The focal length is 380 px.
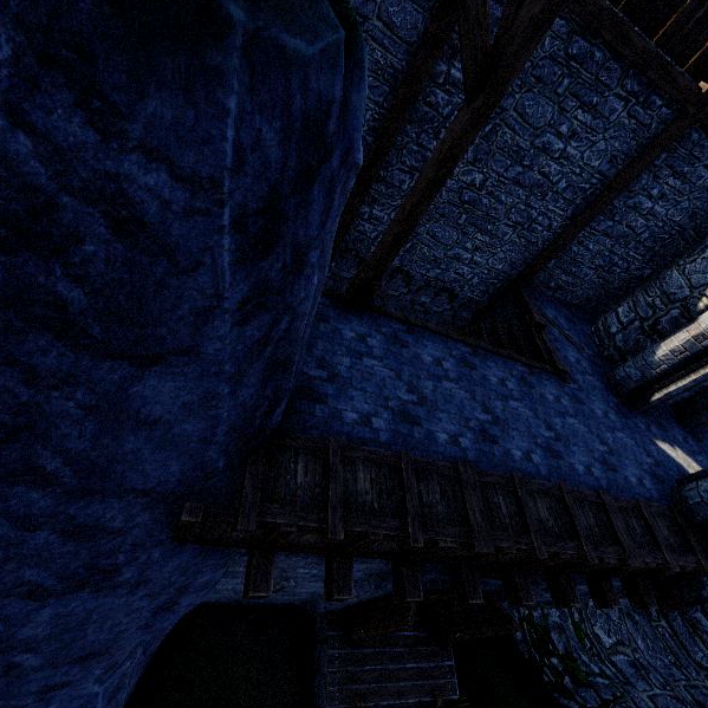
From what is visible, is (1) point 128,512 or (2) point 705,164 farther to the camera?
(2) point 705,164

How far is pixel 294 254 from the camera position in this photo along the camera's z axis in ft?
10.4

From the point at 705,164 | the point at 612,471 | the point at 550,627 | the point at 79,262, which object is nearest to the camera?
the point at 79,262

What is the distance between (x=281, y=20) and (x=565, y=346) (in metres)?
9.29

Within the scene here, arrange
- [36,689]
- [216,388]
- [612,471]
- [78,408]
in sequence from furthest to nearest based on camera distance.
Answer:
[612,471], [36,689], [216,388], [78,408]

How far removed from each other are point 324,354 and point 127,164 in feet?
12.2

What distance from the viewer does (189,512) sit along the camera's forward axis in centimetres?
355

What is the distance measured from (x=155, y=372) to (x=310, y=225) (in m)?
1.67

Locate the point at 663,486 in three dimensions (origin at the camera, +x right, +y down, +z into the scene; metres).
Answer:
(6.25, 2.67, 7.49)

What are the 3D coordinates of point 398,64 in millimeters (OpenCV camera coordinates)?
(798, -5135, 6682)

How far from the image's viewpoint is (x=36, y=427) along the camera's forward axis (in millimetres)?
2593

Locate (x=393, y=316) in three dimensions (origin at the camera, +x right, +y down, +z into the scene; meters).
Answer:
(0.70, -0.68, 6.74)

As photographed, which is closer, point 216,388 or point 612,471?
point 216,388

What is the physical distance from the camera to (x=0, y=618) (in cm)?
337

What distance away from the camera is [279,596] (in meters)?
7.45

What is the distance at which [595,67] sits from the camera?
22.1 feet

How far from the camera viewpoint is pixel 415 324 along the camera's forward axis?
6.91 metres

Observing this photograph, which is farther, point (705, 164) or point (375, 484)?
point (705, 164)

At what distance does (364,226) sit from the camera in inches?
358

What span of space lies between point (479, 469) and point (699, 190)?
28.8 feet

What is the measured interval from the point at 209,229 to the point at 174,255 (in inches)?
10.8

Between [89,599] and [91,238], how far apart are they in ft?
12.2

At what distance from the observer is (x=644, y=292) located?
9.66 meters
